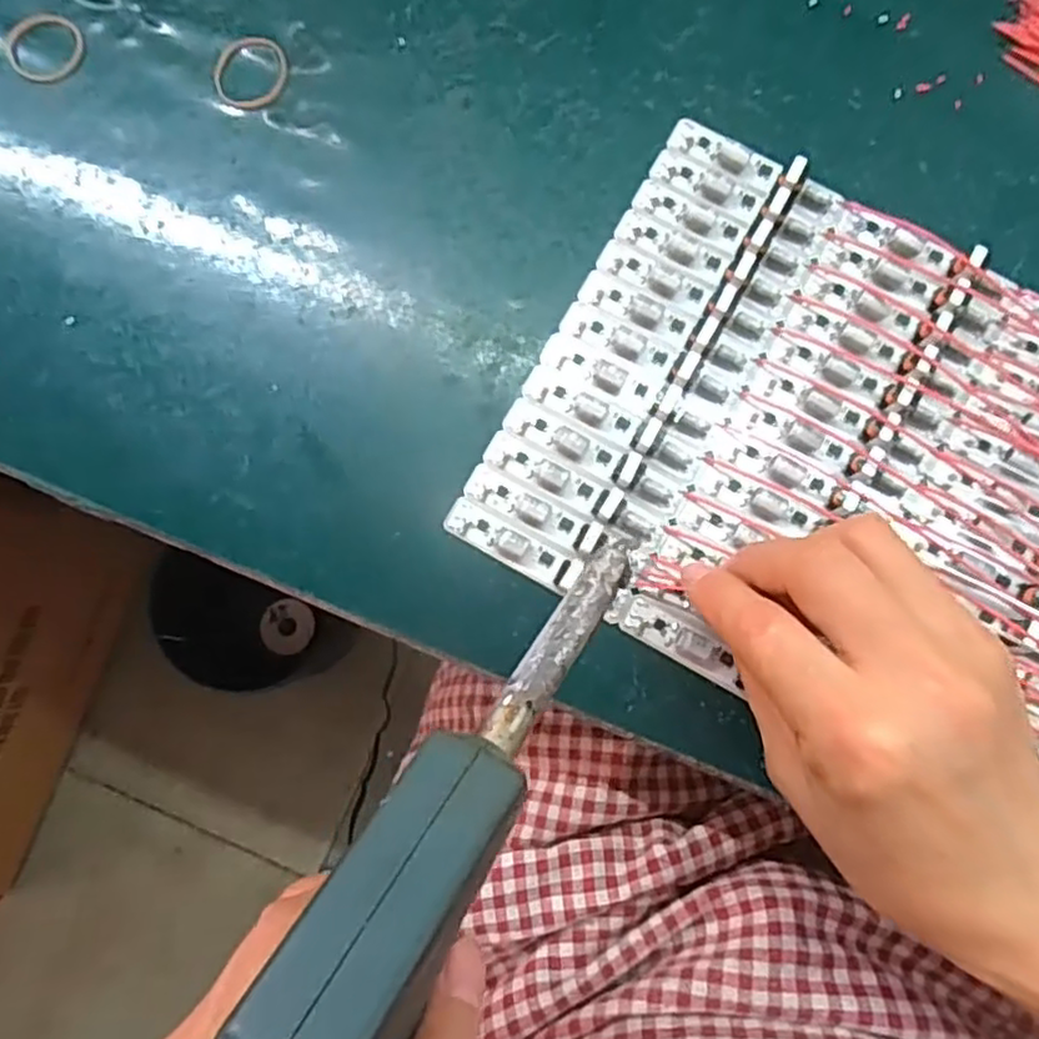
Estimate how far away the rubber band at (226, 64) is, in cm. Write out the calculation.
Endpoints: (212, 73), (289, 73)
True span ≈ 3.2 cm
Span in the image = 289 − 212 = 77 px
Focal length ≈ 770 px
Depth = focal length × true span / span in the image = 770 × 3.2 / 77 = 32.0 cm
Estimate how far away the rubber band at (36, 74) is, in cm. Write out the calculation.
Endpoints: (1, 46), (86, 46)
True span ≈ 3.5 cm
Span in the image = 86 − 1 = 85 px
Depth = focal length × true span / span in the image = 770 × 3.5 / 85 = 31.7 cm
